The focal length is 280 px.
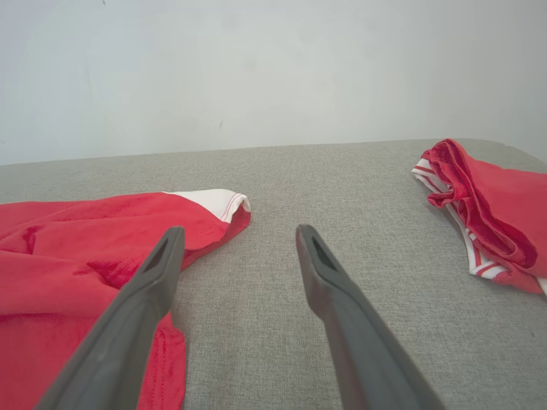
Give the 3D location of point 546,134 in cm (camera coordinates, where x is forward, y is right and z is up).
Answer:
(60.3, 55.5, 14.4)

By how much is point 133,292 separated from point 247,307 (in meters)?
0.129

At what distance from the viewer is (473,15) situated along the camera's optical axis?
51.0cm

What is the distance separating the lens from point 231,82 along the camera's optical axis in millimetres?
568

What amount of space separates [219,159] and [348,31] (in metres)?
0.339

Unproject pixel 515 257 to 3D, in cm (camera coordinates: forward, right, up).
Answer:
(19.0, 16.0, -3.5)

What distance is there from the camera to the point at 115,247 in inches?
7.66

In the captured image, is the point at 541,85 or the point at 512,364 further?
the point at 541,85

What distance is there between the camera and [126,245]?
0.647ft

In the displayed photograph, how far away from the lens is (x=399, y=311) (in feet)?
0.615

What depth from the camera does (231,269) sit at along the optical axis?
0.219m

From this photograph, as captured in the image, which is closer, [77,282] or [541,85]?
[77,282]

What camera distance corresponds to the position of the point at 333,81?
22.23 inches

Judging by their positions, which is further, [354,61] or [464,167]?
[354,61]

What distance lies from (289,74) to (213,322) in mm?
504

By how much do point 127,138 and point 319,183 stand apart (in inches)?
19.88

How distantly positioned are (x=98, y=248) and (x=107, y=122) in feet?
1.727

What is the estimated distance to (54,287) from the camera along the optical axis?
15.7cm

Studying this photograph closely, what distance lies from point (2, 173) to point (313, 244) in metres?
0.567

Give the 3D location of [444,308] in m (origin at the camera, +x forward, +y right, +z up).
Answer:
(0.189, 0.114, -0.069)

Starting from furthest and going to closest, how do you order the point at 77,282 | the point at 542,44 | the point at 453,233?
the point at 542,44 > the point at 453,233 > the point at 77,282

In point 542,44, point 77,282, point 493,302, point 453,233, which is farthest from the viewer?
point 542,44

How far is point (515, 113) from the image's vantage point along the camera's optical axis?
58.6cm
